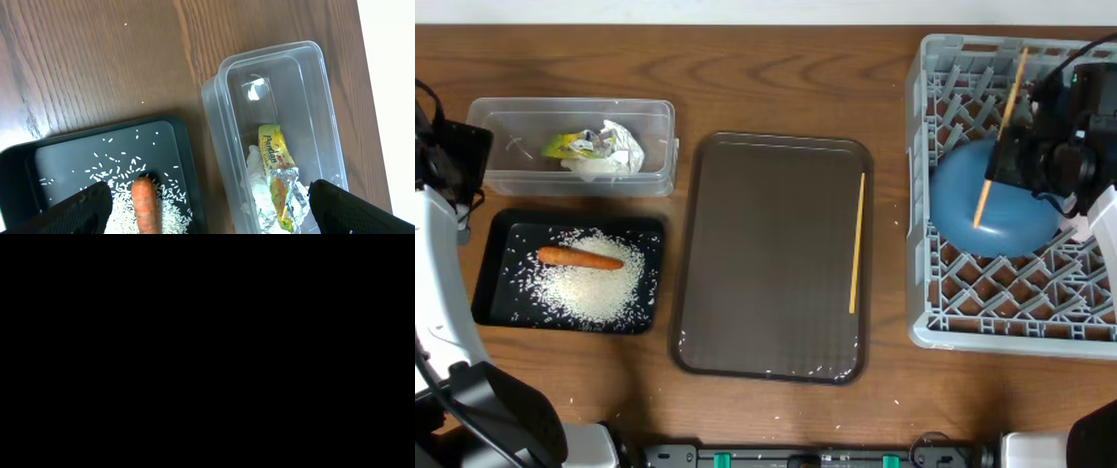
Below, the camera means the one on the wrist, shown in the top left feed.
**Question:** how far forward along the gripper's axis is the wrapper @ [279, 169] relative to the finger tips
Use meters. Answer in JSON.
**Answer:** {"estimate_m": 0.161}

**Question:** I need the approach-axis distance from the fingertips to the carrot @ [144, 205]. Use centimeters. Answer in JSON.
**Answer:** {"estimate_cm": 10.7}

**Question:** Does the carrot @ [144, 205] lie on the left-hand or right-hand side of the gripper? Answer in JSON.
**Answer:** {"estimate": "left"}

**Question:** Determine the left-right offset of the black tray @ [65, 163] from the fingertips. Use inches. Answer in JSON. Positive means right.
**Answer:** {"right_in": -6.6}

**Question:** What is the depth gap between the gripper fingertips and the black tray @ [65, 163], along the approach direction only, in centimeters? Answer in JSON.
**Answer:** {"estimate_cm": 12.6}

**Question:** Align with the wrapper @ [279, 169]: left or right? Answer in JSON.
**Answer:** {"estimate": "right"}

